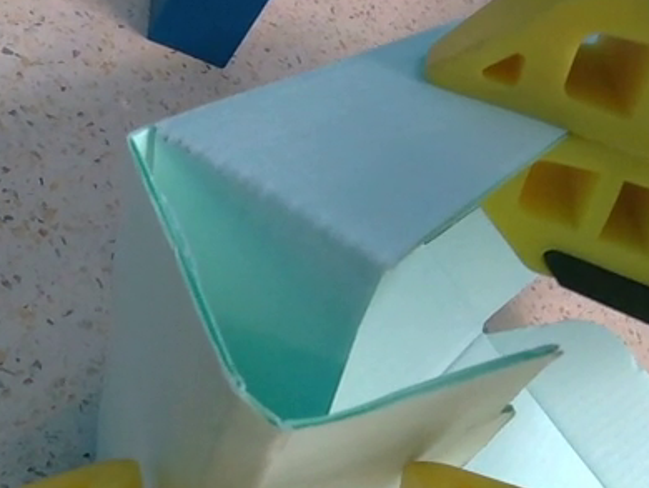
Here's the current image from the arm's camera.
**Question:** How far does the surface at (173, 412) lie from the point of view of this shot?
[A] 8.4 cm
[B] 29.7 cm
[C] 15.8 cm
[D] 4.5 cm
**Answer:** A

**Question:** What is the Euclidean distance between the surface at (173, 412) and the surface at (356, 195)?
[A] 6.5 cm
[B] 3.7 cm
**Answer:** B

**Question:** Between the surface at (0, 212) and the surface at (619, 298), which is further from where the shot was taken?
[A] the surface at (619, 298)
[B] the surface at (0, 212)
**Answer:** B

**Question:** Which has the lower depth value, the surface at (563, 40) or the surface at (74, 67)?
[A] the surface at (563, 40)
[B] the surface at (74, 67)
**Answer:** A

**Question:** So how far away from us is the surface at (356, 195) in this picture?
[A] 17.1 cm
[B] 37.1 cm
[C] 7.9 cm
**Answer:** C

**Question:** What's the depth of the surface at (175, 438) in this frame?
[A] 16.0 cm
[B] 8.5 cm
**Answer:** B

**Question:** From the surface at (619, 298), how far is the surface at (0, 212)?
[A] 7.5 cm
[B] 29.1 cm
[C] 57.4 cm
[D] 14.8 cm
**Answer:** D

